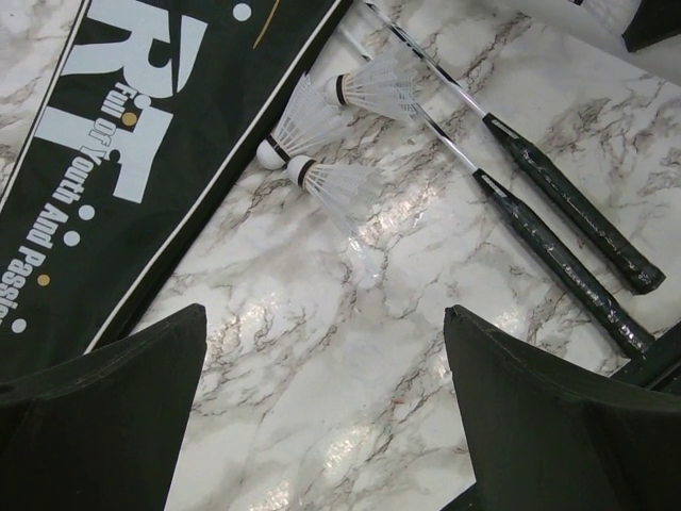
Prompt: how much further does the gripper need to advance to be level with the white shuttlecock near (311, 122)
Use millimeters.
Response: 220 mm

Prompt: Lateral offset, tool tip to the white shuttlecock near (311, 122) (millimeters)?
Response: left: 19 mm

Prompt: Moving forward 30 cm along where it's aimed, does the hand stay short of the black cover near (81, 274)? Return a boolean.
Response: false

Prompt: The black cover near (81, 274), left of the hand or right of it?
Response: left

